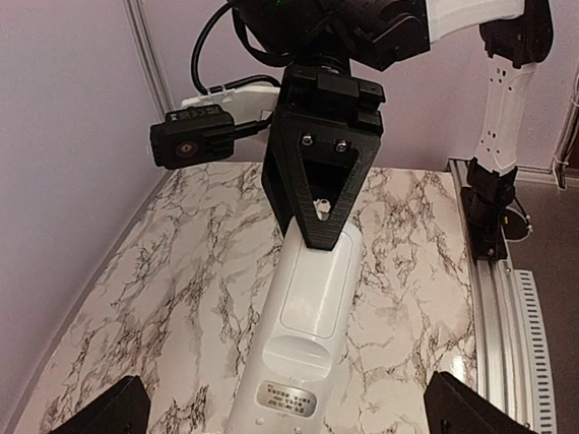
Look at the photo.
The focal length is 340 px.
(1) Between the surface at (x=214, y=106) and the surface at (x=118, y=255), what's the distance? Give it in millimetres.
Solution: 580 millimetres.
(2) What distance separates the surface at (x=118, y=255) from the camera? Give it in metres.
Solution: 0.671 metres.
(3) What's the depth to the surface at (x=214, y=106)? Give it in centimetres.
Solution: 21.2 centimetres.
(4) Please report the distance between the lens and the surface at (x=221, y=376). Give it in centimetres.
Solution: 46.0 centimetres.
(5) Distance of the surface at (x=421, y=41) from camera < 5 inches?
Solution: No.
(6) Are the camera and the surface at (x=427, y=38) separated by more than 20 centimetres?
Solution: Yes.
